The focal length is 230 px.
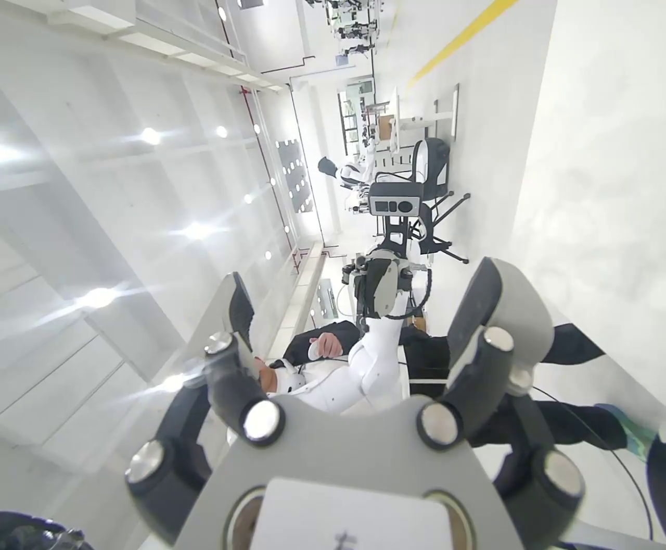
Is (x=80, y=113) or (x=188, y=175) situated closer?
(x=80, y=113)

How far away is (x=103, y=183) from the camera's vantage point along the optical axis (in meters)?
2.768

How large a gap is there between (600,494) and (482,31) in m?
2.874

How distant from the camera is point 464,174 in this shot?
7.400ft

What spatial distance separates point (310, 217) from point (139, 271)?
4.101 meters

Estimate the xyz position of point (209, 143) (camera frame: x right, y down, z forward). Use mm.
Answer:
(-2623, -2086, 4251)

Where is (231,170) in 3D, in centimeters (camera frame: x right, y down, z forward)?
(-243.1, -173.8, 464.2)

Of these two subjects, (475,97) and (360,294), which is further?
(475,97)

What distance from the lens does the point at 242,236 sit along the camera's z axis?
477.8 centimetres

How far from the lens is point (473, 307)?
0.083m

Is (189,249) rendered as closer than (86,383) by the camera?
No

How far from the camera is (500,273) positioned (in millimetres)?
79

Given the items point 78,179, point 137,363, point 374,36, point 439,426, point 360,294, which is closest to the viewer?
point 439,426

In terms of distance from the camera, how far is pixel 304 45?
17.906ft

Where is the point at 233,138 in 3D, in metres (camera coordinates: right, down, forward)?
(-2.478, -2.464, 4.819)

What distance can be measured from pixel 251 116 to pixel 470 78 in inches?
203.64

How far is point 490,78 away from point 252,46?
6.398m

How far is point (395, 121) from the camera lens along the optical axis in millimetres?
2235

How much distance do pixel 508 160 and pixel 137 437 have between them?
519.7 cm

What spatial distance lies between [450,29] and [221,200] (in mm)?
4148

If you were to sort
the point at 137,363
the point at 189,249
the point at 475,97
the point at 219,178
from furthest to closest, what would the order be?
1. the point at 219,178
2. the point at 189,249
3. the point at 137,363
4. the point at 475,97

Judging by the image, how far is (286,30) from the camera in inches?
213.06

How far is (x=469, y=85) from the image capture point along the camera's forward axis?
78.85 inches
